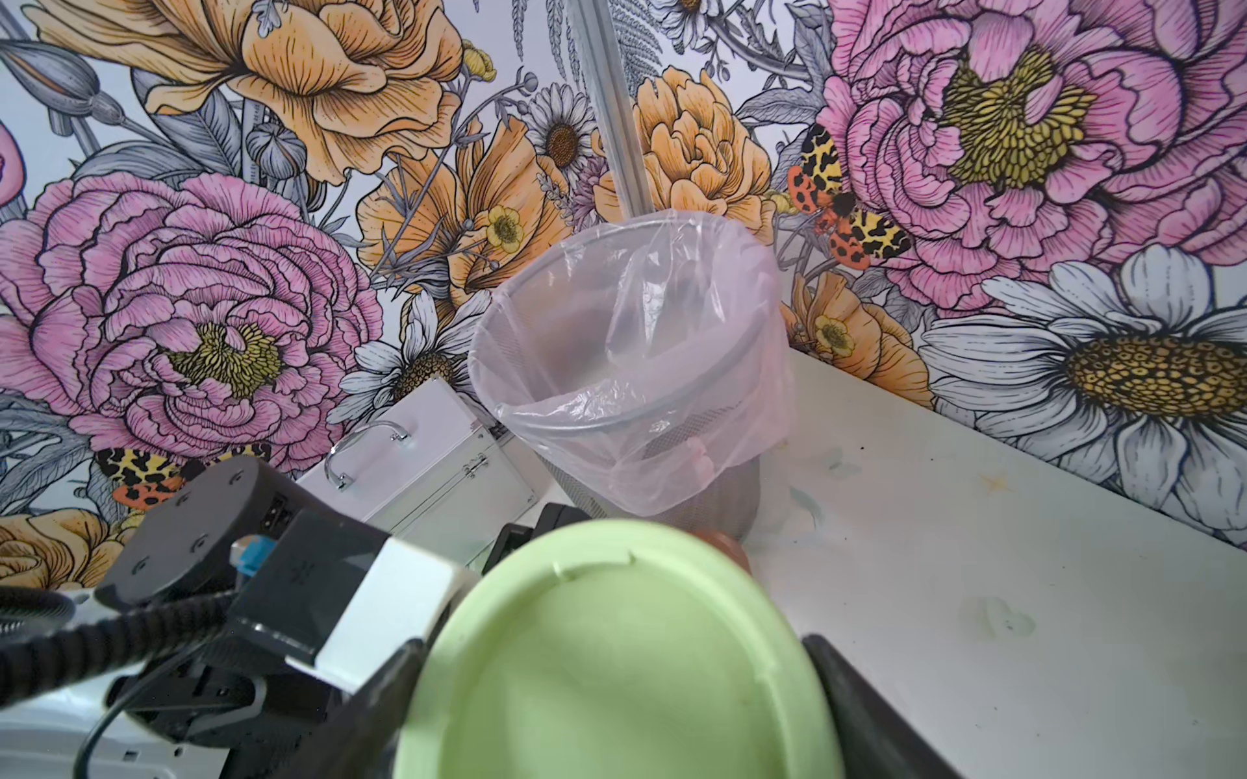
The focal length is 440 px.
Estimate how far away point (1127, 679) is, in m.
0.341
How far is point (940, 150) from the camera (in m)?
0.380
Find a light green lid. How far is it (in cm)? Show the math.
Pixel: (617, 658)
Endpoints: (432, 649), (803, 649)
Size in the image = 803 − 432 = 371 px
True size ≈ 7.0 cm
Distance from the camera = focal length × true size ÷ size in the image = 440 × 7.0 ÷ 371 = 8.3 cm
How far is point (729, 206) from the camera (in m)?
0.608
